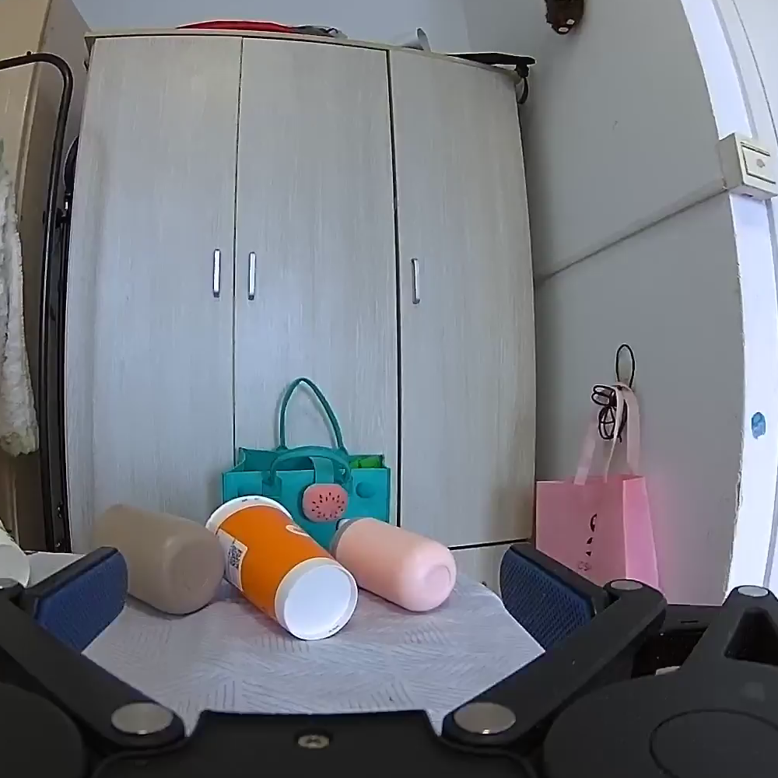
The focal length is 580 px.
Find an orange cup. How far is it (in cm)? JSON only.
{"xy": [285, 563], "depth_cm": 39.4}
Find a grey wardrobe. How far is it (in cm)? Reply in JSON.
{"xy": [305, 283], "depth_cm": 117.9}
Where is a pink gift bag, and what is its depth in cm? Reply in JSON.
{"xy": [595, 524], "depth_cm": 93.7}
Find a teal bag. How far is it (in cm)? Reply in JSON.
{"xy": [305, 481], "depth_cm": 98.6}
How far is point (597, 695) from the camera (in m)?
0.06
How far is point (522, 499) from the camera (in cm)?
129.3
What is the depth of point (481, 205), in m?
1.25
